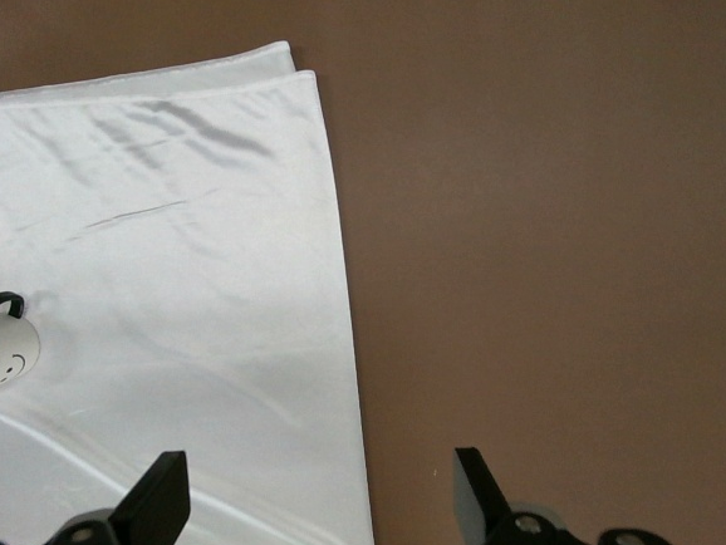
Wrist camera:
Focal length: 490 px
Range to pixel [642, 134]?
23.7 inches
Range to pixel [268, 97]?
23.5 inches
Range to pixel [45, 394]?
24.9 inches
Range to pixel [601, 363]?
24.7 inches
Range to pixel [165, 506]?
5.1 inches
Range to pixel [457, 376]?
24.8 inches
